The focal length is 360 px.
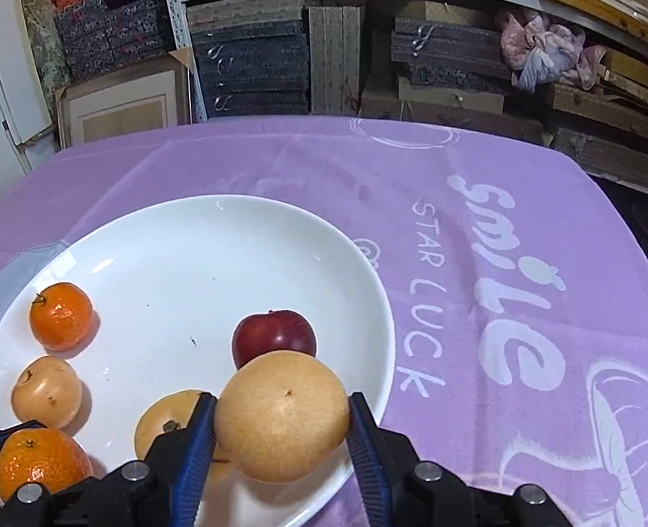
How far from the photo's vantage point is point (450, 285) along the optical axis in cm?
24.4

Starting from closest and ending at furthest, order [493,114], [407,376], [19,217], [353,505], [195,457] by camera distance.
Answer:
[195,457], [353,505], [407,376], [19,217], [493,114]

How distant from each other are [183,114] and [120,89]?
0.946 ft

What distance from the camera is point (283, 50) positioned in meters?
1.050

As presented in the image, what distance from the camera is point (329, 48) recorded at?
1.038 metres

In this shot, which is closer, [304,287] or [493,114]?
[304,287]

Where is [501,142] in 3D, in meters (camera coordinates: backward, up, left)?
(-0.462, 0.181, -0.260)

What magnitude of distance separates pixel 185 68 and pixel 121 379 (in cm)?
116.8

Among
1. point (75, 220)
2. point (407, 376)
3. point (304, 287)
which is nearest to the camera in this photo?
point (407, 376)

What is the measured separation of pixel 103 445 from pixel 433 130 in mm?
512

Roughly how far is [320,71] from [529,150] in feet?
2.808

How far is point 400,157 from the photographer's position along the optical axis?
1.317 feet

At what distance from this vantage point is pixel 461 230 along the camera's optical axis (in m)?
0.293

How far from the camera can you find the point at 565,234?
0.978ft

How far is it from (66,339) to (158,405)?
0.106m

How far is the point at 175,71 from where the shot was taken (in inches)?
40.54

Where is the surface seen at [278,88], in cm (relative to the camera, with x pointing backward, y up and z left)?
(-114.5, 60.9, 13.9)

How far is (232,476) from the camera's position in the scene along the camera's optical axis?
140 mm

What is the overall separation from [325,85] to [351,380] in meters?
1.169

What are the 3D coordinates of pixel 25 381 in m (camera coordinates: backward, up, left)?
(-0.135, -0.057, 0.156)

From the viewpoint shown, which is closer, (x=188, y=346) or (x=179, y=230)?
(x=188, y=346)

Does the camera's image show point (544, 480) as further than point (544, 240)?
No

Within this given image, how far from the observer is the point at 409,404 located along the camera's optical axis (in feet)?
0.583
